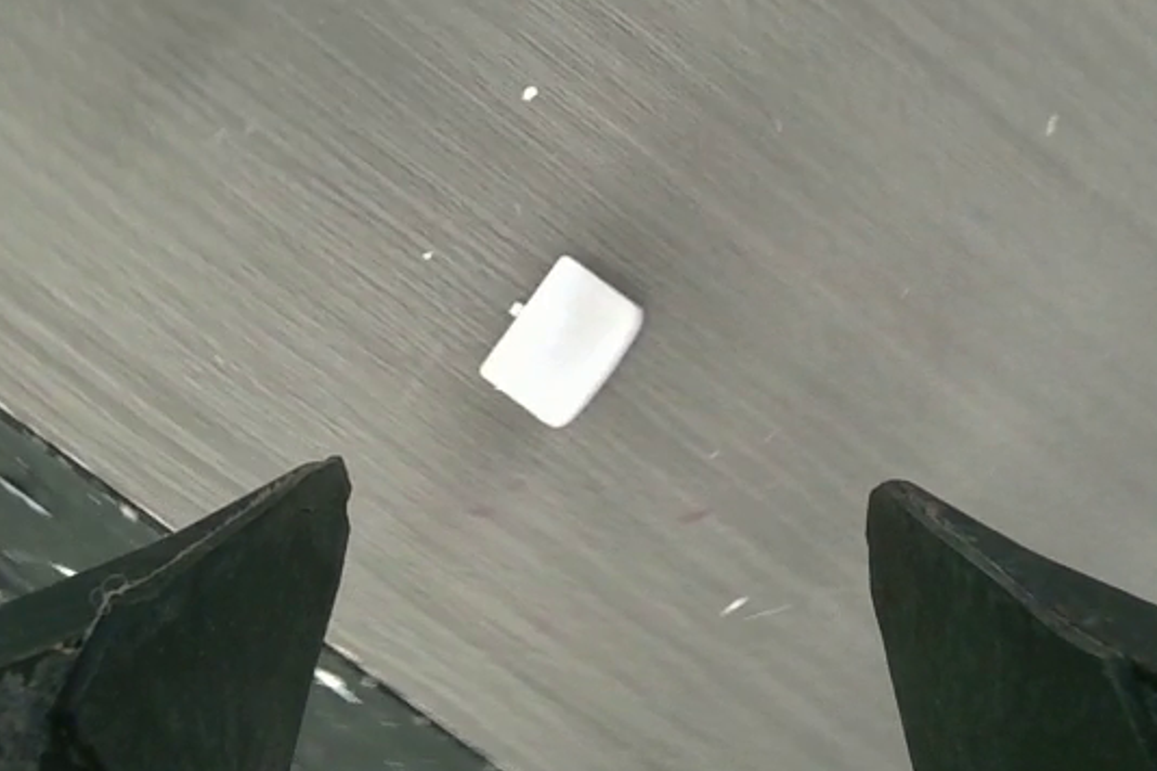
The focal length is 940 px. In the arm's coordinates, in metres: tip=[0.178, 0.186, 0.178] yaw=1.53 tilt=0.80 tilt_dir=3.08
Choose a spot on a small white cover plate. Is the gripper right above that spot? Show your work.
Small white cover plate: pixel (564, 338)
Where the gripper would land: (603, 392)
Offset right in the picture ≈ -0.014 m
Offset up in the picture ≈ 0.018 m
Picture right, in the arm's axes = (cos(yaw), sin(yaw)) = (cos(1.53), sin(1.53)) = (0.041, 0.999)
Picture up, in the arm's axes = (-sin(yaw), cos(yaw)) = (-0.999, 0.041)
Move = offset right × picture right + offset up × picture up = -0.014 × (0.041, 0.999) + 0.018 × (-0.999, 0.041) = (-0.019, -0.013) m
Target = tip + move = (0.178, 0.186) + (-0.019, -0.013) = (0.159, 0.173) m
Distance to move = √((-0.019)² + (-0.013)²) = 0.023 m
Lined up (within 0.02 m)? 0.023 ≥ 0.02, so no
